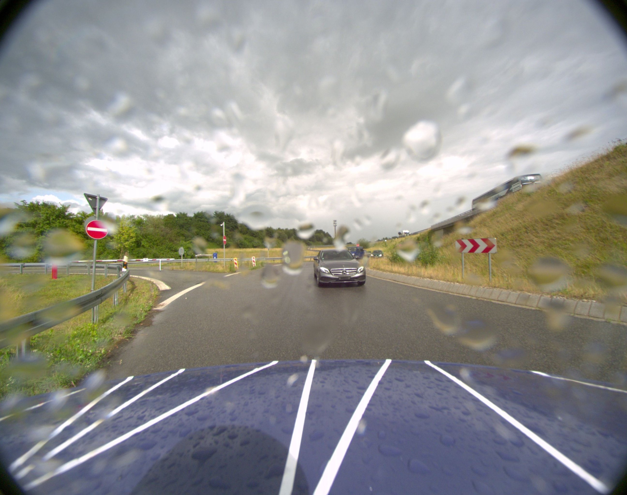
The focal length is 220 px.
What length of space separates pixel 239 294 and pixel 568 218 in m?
13.9

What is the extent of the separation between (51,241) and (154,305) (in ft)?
123

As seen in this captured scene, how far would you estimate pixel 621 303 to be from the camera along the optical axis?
4761 millimetres

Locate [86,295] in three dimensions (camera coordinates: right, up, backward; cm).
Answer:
(-872, -172, -841)

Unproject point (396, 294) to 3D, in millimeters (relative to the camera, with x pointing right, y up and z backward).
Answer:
(2739, -1480, -7364)

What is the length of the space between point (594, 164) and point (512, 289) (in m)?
12.0

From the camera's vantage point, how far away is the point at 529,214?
12.0 metres

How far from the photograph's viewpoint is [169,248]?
1439 inches

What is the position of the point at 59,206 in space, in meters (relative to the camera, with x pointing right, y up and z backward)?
(-35.51, 6.03, -30.62)

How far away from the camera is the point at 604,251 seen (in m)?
7.36

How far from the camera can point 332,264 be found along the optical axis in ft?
29.5

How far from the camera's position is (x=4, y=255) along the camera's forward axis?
90.8 feet

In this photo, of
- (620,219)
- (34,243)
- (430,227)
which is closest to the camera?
(620,219)

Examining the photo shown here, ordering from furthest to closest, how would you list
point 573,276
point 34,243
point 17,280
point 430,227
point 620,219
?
point 430,227
point 34,243
point 17,280
point 620,219
point 573,276

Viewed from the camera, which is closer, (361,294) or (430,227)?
(361,294)

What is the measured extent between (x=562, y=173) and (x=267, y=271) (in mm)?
20978

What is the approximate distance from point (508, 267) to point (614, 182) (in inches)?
247

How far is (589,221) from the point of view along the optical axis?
28.5 ft

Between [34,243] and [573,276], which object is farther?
[34,243]

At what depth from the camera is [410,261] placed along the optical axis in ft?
50.7

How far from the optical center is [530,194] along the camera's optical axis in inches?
582

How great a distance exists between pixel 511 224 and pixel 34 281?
2697 centimetres

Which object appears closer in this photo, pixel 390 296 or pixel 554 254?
pixel 390 296
